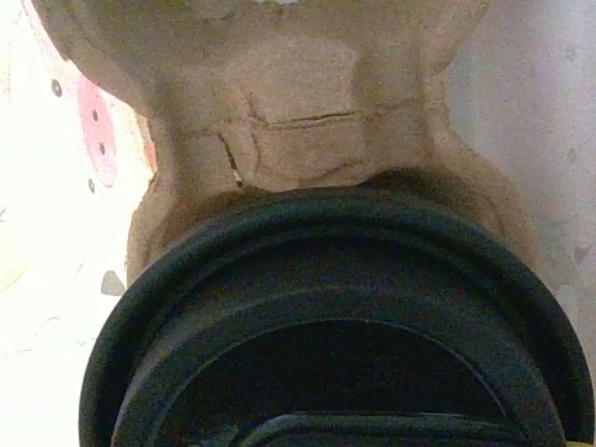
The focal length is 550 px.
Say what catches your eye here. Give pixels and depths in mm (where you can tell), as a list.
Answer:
- brown pulp tray (289,68)
- black lid (338,408): 75 mm

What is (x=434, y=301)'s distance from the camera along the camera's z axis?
7.3cm

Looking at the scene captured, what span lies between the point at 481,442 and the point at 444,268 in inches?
1.04

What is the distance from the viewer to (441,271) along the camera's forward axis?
0.08 metres

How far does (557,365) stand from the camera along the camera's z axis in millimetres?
90

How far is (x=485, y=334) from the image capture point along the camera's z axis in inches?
2.86

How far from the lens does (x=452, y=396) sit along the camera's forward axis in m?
0.07

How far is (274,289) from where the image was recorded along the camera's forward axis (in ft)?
0.24

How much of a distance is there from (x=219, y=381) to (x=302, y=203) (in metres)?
0.03

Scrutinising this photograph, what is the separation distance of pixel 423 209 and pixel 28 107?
9.1 cm

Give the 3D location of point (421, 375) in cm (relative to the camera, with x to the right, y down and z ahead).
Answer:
(1.7, 2.1, 7.4)

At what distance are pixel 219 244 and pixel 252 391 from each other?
0.02 metres

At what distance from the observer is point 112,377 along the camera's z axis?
0.09 m

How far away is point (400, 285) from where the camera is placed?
0.07 metres

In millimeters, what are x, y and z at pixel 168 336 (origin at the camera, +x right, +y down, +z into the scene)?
(-18, 16, 79)
